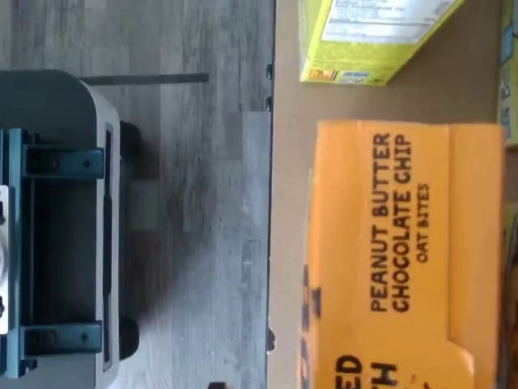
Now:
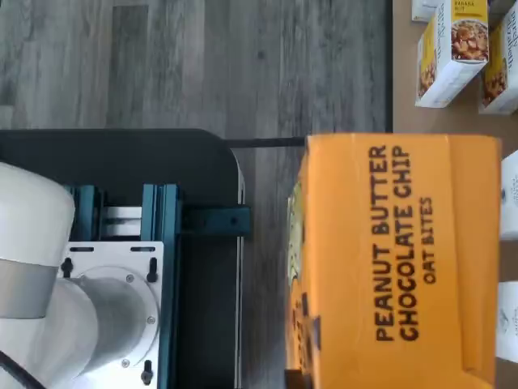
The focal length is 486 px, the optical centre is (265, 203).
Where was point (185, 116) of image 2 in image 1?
[89, 51]
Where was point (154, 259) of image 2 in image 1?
[0, 203]
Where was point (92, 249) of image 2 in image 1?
out of view
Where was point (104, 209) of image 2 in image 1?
out of view
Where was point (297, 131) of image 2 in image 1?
[202, 66]
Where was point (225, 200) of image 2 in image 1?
[81, 143]
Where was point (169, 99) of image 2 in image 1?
[72, 33]
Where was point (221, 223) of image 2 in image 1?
[74, 166]
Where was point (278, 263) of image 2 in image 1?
[183, 200]
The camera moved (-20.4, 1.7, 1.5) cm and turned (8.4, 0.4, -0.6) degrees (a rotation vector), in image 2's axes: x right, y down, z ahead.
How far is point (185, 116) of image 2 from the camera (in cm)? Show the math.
Same point in image 1: (89, 51)
Lens distortion: small
With the camera's turn undone = (89, 51) rotated by (-8.4, -0.4, 0.6) degrees = (92, 124)
Parallax in x = 92 - 185 = -93 px
Pixels from centre = 92 - 265 = -173 px
Depth = (focal length * move right - pixels from centre * move ahead) / parallax = (486 * (-20.4) - (-173) * 1.5) / (-93) = (-9914.4 - (-259.5)) / (-93) = -9654.9 / (-93) = 103.8 cm
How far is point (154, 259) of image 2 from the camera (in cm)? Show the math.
Same point in image 1: (0, 203)
Lens distortion: small
With the camera's turn undone = (0, 203) rotated by (-8.4, -0.4, 0.6) degrees = (-8, 272)
Parallax in x = -8 - 154 = -162 px
Pixels from centre = -8 - 265 = -273 px
Depth = (focal length * move right - pixels from centre * move ahead) / parallax = (486 * (-20.4) - (-273) * 1.5) / (-162) = (-9914.4 - (-409.5)) / (-162) = -9504.9 / (-162) = 58.7 cm
